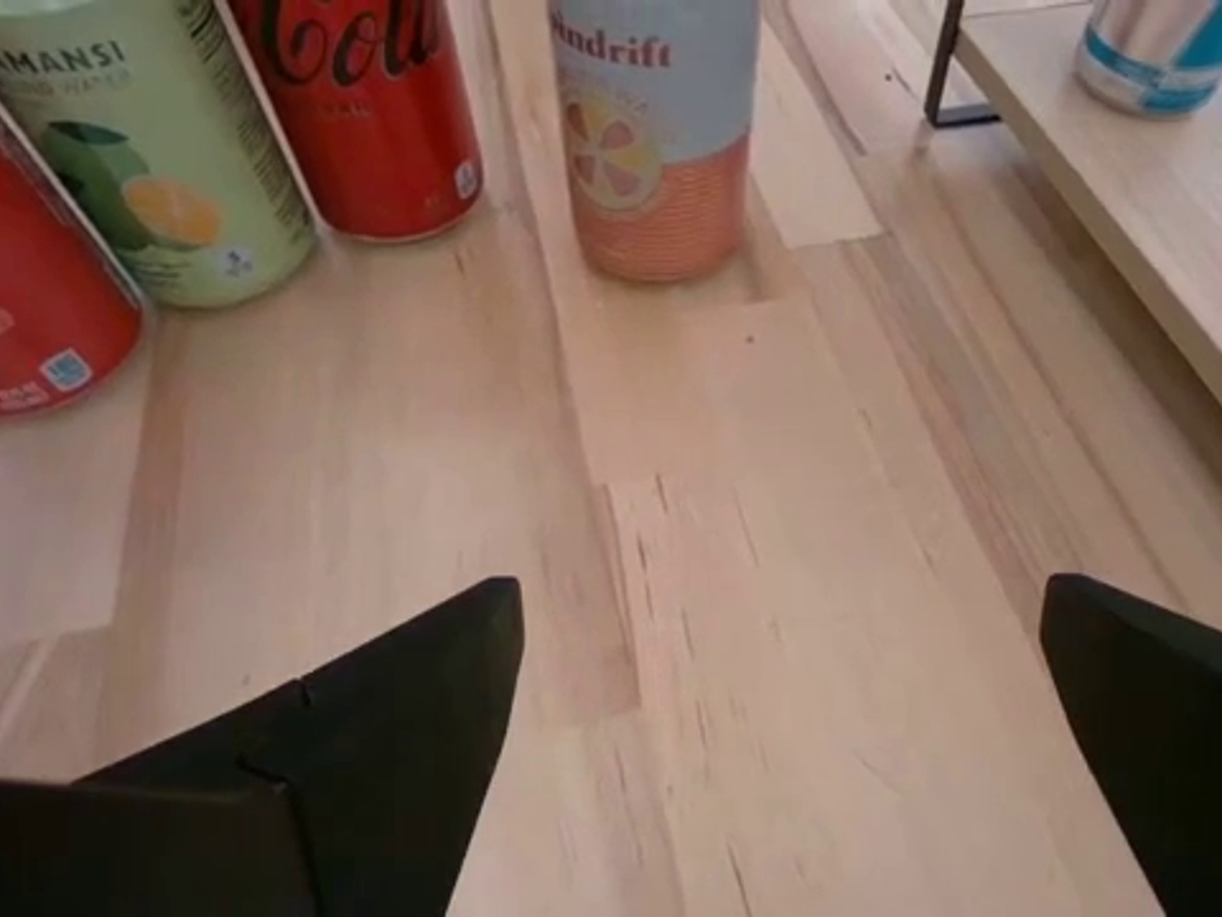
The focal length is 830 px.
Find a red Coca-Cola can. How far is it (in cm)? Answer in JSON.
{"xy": [355, 59], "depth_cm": 25.4}
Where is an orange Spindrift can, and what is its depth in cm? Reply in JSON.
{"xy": [655, 59], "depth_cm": 23.6}
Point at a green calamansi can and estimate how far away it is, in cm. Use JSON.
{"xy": [118, 77], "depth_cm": 22.4}
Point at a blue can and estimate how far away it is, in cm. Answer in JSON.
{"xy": [1159, 49], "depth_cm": 29.1}
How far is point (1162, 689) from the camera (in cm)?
8.2
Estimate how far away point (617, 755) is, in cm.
21.5
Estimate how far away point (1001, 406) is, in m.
0.28
